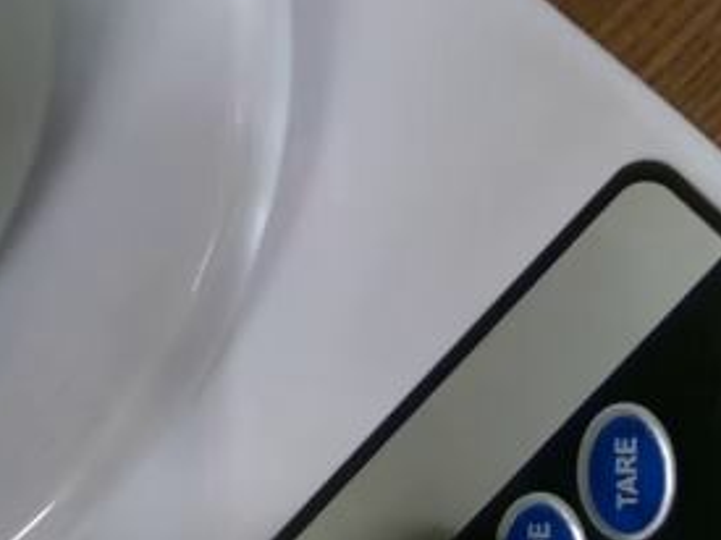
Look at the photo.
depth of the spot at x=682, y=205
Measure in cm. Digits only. 9.4
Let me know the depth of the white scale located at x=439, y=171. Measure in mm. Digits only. 103
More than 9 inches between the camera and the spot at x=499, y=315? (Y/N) N
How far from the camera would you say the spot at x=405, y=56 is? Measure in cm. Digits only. 10.7
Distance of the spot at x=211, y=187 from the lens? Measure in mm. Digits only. 102
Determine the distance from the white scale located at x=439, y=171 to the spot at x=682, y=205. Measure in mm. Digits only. 29
